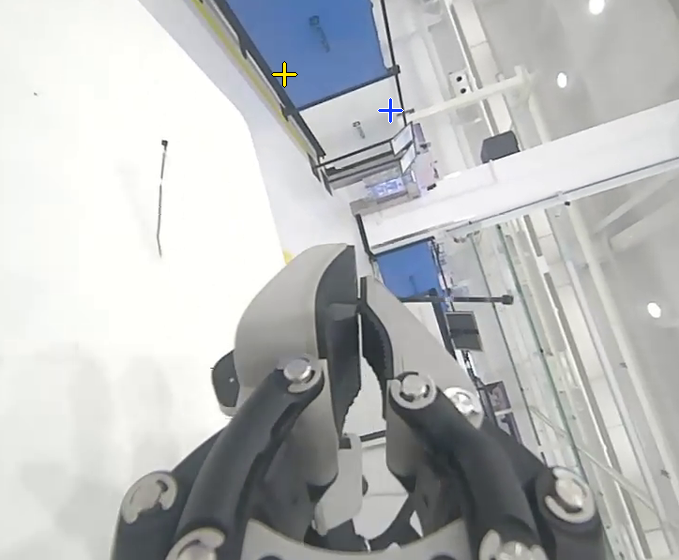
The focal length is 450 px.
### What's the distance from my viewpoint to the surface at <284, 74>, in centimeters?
278 centimetres

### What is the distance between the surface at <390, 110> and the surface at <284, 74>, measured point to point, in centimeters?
107 centimetres

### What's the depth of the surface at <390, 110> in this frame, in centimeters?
350 centimetres

